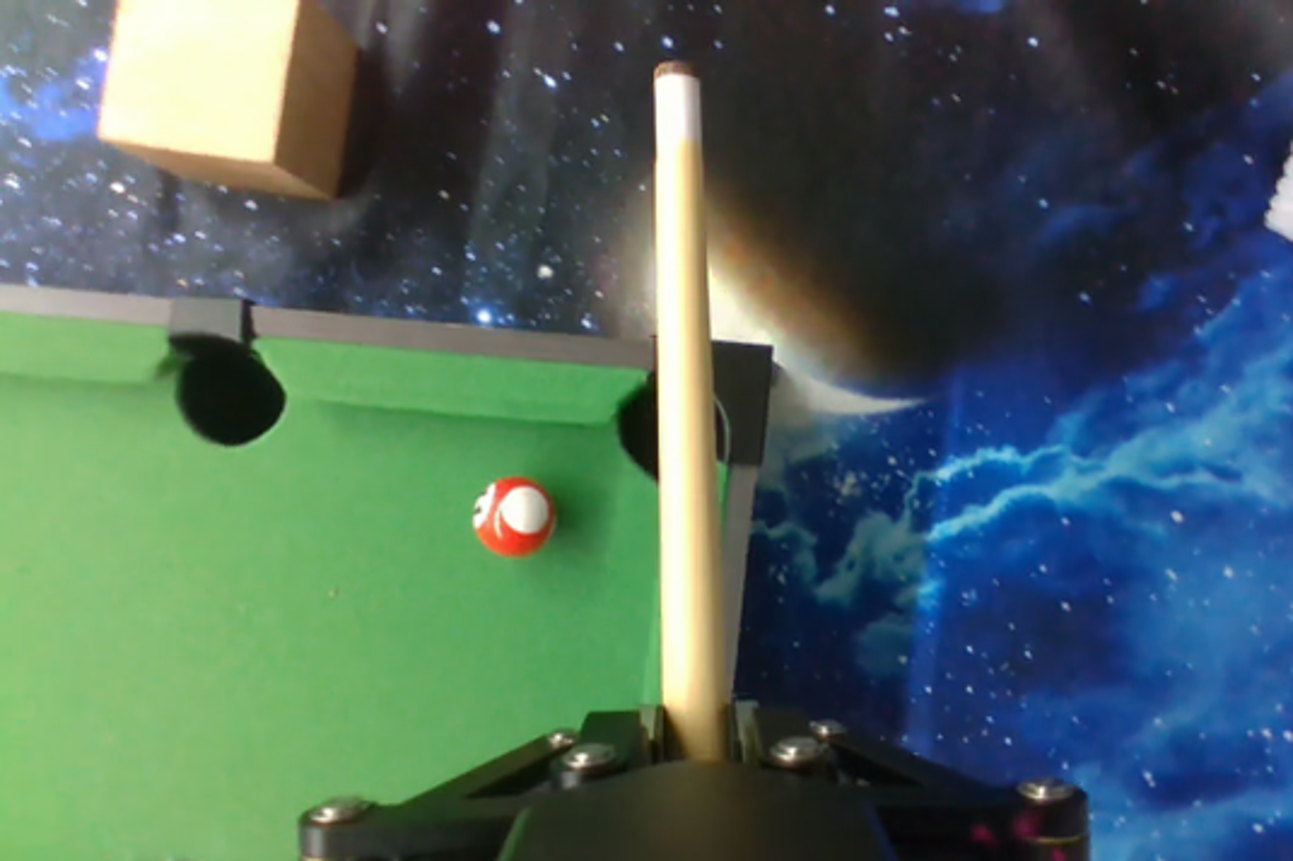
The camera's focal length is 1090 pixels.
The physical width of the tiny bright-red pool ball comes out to 2.5 cm.
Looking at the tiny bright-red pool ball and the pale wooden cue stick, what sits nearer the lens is the pale wooden cue stick.
